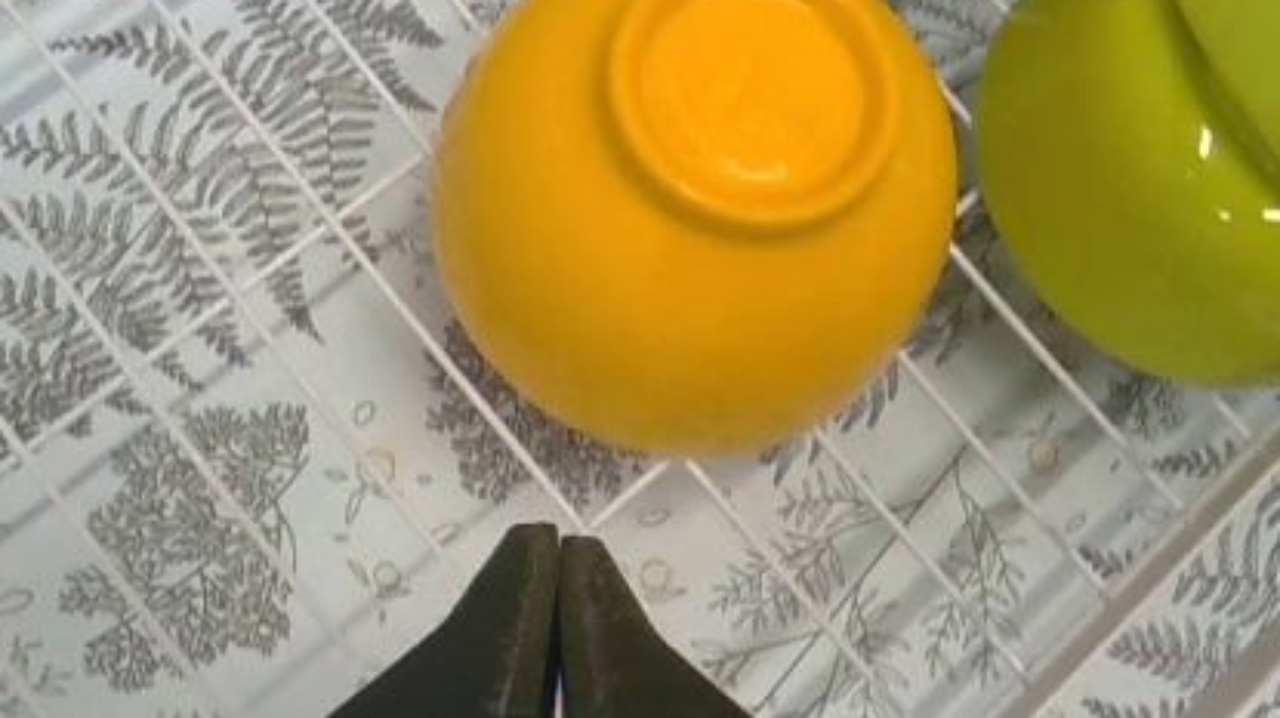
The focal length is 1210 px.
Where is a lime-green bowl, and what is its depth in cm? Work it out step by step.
Position in the image: (1142, 208)
Edge pixels: (1035, 288), (1247, 129)
Size in the image = sqrt((1247 - 1035)**2 + (288 - 129)**2) = 265 px
Actual size ~ 5.4 cm
Depth = focal length * actual size / size in the image = 1210 * 5.4 / 265 = 24.7 cm
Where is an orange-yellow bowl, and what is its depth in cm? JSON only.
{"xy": [698, 152], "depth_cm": 20.4}
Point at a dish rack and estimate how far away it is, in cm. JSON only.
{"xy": [60, 417], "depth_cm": 28.4}
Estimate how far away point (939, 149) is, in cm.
22.7
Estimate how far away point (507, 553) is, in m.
0.134
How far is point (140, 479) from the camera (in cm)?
28.4
